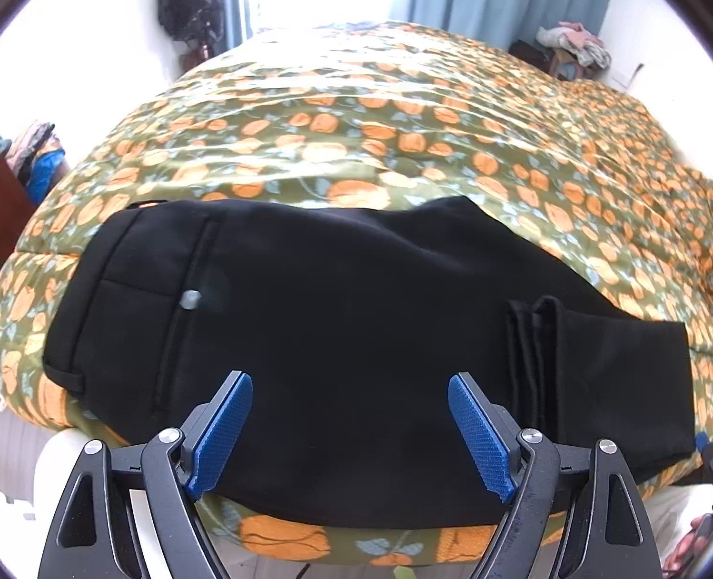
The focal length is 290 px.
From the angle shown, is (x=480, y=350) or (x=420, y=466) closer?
(x=420, y=466)

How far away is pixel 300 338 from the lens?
16.6 centimetres

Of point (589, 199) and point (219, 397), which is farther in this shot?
point (589, 199)

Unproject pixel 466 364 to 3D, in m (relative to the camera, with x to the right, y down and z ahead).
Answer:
(0.072, 0.049, 0.178)

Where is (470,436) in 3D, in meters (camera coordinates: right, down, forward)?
(0.041, 0.052, 0.090)

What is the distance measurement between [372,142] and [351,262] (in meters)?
0.217

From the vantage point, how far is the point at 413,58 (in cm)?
60.5

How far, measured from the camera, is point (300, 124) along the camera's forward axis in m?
0.339

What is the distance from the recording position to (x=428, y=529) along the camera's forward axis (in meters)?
0.132

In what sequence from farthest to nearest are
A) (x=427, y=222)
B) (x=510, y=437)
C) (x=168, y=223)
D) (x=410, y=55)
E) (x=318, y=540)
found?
(x=410, y=55), (x=427, y=222), (x=168, y=223), (x=318, y=540), (x=510, y=437)

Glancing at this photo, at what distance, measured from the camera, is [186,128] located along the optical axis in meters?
0.344

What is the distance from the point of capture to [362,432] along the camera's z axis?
5.90 inches

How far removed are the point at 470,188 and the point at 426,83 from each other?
1.219 ft

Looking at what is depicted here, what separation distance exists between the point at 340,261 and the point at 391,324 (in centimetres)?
5.1

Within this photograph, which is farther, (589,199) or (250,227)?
(589,199)

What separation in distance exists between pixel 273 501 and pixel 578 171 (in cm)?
58.4

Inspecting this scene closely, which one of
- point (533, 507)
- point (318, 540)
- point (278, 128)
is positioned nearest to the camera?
point (533, 507)

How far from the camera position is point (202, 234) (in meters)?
0.170

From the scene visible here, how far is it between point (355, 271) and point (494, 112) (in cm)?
48.8

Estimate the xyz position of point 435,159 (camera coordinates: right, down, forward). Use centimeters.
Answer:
(10.0, -16.4, 33.5)

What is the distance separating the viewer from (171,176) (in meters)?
0.274

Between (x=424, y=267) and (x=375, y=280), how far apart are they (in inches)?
1.61

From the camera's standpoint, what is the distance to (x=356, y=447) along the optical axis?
5.70 inches
